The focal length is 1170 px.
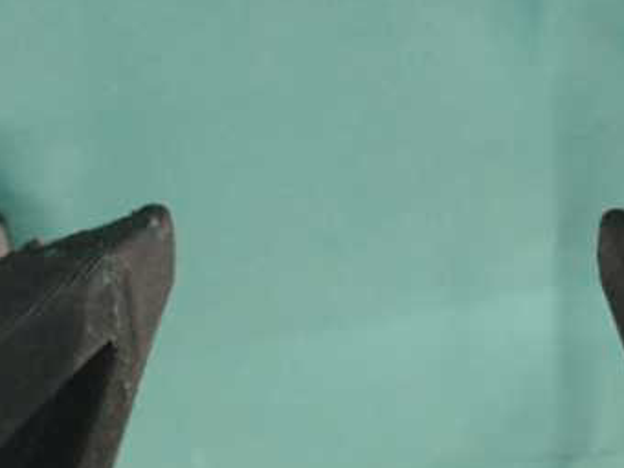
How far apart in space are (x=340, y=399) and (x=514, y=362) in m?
0.067

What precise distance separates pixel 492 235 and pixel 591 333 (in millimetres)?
59

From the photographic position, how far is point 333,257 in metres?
0.414

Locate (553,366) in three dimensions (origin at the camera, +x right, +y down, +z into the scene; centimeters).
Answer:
(9.2, 5.0, 44.2)

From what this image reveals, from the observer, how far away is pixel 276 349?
42.7 cm

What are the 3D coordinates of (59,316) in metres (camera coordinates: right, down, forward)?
(-0.026, 0.008, 0.122)

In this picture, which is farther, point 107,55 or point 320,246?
point 320,246

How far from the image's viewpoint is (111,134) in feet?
1.269

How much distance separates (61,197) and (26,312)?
0.282 meters

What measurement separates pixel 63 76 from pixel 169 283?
0.785 feet

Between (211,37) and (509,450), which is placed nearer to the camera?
(211,37)

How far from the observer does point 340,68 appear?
384mm

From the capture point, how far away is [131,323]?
0.147m

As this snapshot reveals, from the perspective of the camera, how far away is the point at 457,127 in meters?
0.397

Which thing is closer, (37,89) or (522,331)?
(37,89)

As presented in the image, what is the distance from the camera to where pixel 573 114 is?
39.9 centimetres

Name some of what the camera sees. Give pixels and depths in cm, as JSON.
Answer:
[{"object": "cloth", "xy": [380, 237], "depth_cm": 41.2}]

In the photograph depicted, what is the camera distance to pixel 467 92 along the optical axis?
39.2 cm
